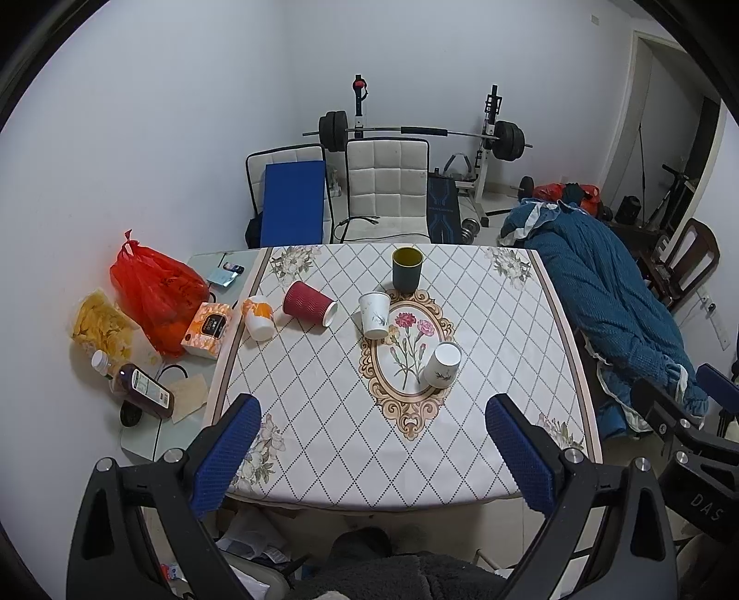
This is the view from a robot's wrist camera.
If the image centre were the origin and the x-axis pointed right, would the red plastic bag at x=154, y=288's x value be negative or positive? Return JSON.
=> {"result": "negative"}
Would pulling the white paper cup at x=375, y=315 toward the brown bottle at x=145, y=390 mean dragging it to the left in the image? Return JSON.
=> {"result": "yes"}
If my eyes are on the red ribbed cup at x=309, y=303 and I'm where the camera is, should I glance left or right to spot the brown bottle at x=145, y=390? Return JSON.
=> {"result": "left"}
What sign is the red plastic bag at x=154, y=288's horizontal offset from centre if leftward counts as positive, negative or positive? Return JSON.
=> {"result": "positive"}
Looking at a transparency of this image from the side where it reads correctly, is the orange box at x=208, y=330 to the left or right? Return JSON.
=> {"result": "left"}
